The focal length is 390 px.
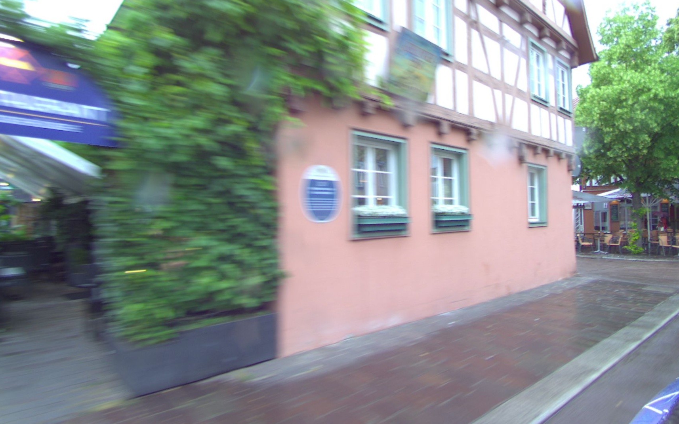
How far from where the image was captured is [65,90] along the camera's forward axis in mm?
2988

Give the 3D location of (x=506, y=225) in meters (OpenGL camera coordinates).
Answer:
(3.17, -0.26, -7.47)

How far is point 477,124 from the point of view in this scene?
6.50 meters

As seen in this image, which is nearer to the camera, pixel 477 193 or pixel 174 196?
pixel 174 196

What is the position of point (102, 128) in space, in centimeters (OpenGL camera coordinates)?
(-191, 65, -318)

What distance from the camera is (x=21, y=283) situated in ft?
23.2

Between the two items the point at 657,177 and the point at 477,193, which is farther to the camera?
the point at 657,177

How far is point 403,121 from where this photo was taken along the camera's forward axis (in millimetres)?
5416

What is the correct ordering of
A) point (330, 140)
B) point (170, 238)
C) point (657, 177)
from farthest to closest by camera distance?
1. point (657, 177)
2. point (330, 140)
3. point (170, 238)

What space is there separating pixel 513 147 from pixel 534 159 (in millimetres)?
953

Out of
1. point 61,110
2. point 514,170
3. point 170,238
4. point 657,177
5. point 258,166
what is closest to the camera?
point 61,110

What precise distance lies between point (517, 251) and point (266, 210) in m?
5.69

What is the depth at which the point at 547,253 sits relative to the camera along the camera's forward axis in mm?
8770

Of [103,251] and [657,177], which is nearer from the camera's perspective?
[103,251]

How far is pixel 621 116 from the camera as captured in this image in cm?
1366

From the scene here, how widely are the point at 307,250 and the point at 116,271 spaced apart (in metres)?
1.84

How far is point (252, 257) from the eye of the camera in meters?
3.95

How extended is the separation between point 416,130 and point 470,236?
2.08 meters

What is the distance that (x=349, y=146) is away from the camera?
480 centimetres

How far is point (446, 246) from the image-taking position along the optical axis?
6.09 meters

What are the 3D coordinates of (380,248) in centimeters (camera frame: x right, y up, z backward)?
(53, -47, -514)

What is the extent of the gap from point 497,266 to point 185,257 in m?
5.60

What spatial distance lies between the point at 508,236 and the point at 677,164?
455 inches
